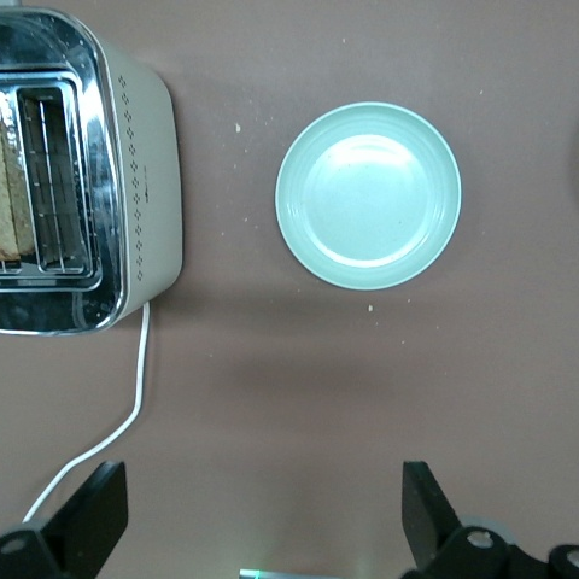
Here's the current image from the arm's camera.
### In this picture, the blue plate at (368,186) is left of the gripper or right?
Right.

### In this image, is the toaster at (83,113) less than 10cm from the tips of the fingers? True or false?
False.

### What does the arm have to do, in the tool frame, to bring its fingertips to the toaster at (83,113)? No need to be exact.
Left by 15cm, then up by 18cm, then forward by 20cm.

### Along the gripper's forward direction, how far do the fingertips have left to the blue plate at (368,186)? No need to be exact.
37cm.

